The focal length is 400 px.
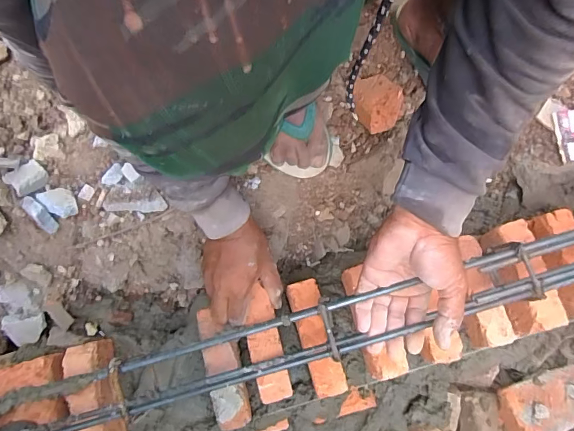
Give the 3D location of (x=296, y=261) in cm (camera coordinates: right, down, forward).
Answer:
(1.6, 7.8, 67.8)

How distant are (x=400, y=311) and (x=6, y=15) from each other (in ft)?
1.412

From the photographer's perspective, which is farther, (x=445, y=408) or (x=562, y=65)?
(x=445, y=408)

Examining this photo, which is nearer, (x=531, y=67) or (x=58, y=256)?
(x=531, y=67)

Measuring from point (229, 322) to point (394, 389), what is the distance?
0.959 feet

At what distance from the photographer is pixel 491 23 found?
0.319 metres

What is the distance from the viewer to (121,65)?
0.542ft

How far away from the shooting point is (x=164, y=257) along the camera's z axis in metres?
0.623

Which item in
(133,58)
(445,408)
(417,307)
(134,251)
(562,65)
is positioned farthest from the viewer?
(445,408)

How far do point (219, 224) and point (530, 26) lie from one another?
36.8 centimetres

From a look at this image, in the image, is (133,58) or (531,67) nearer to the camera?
(133,58)

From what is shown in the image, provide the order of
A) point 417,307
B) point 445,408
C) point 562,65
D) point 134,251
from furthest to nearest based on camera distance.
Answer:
point 445,408 → point 134,251 → point 417,307 → point 562,65

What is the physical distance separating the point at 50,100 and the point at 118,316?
33.7 cm

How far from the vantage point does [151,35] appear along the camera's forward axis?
0.512 ft

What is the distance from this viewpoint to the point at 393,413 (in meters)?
0.665

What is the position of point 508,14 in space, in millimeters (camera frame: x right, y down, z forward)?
(174, -157, 310)

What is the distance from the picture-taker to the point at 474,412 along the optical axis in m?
0.672

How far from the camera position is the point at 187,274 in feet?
2.113

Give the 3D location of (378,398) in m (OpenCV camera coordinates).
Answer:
(0.146, 0.292, 0.639)

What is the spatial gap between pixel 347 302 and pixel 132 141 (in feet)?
1.055

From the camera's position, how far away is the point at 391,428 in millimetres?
656

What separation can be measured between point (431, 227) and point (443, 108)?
11.2 cm

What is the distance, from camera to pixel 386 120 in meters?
0.621
